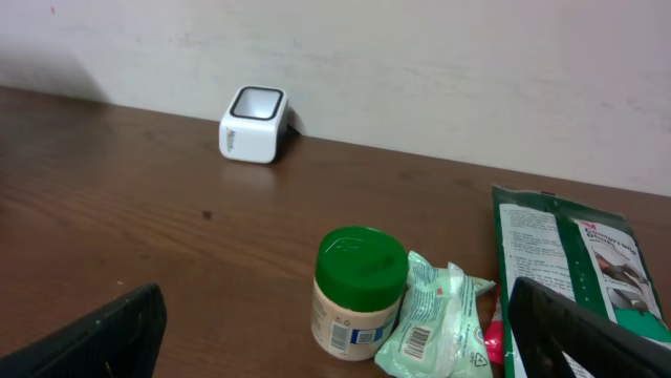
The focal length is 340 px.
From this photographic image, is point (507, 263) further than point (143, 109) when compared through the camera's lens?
No

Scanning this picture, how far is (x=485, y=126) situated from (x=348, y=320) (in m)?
0.448

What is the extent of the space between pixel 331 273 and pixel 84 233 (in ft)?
0.976

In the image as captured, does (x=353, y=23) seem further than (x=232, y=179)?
Yes

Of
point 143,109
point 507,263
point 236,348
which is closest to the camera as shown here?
point 236,348

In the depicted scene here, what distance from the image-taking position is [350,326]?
0.763ft

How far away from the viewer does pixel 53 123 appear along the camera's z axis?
60.1cm

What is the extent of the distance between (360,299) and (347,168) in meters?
0.332

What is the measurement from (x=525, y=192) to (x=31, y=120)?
797mm

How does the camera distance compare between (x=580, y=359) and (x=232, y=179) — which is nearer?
(x=580, y=359)

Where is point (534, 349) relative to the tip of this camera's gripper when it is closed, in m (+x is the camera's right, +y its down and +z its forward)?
(0.051, 0.006, -0.010)

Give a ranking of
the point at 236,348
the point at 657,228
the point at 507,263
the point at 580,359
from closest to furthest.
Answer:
the point at 580,359, the point at 236,348, the point at 507,263, the point at 657,228

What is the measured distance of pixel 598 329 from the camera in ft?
0.212

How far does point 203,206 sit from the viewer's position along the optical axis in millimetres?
420

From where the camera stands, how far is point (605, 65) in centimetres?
47.9

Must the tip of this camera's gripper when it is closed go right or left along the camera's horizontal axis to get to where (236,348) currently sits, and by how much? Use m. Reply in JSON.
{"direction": "left", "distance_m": 0.074}

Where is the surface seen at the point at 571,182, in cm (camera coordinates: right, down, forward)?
(39.5, -0.9, 55.6)

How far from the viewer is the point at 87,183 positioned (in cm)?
44.4

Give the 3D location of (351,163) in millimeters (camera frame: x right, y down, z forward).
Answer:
(31, -39, 552)

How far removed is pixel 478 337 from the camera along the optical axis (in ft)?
0.806

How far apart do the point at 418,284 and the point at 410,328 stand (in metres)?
0.051

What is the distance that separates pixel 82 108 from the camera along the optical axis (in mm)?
671

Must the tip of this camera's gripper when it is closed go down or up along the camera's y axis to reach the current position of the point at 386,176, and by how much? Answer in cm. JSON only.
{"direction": "up", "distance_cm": 5.1}

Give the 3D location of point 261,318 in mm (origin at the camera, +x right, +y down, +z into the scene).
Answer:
(-60, 111, 288)

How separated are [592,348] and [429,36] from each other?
0.526 meters

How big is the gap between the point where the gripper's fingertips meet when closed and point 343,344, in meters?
0.171

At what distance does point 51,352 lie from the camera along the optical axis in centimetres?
6.3
